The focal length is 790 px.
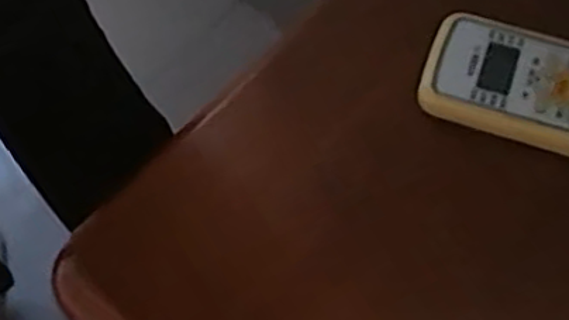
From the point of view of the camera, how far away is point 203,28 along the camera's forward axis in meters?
1.097

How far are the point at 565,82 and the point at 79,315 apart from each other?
0.232 m

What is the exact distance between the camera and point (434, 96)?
0.346 m

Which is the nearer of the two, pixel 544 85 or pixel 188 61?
pixel 544 85

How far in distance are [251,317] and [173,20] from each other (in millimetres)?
656

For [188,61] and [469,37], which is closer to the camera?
[469,37]

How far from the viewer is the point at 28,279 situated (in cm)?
89.3

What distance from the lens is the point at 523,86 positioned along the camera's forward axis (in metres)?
0.337

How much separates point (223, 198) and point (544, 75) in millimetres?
249

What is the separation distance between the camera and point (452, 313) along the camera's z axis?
48.6cm

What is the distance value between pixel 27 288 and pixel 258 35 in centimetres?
42.6

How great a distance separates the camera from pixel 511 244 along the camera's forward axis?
44.6cm

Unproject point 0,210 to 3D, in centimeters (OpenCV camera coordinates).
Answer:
(-30.6, 5.4, 88.8)

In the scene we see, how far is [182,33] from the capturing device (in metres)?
1.106

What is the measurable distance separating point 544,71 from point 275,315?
26.7cm

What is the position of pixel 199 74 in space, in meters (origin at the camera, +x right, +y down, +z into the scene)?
(-0.118, -0.120, 1.108)

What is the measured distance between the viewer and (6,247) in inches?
34.94

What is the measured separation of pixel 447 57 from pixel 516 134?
47mm

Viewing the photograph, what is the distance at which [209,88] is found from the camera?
3.634ft

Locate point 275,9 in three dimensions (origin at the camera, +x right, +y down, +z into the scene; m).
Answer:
(-0.012, -0.201, 1.050)
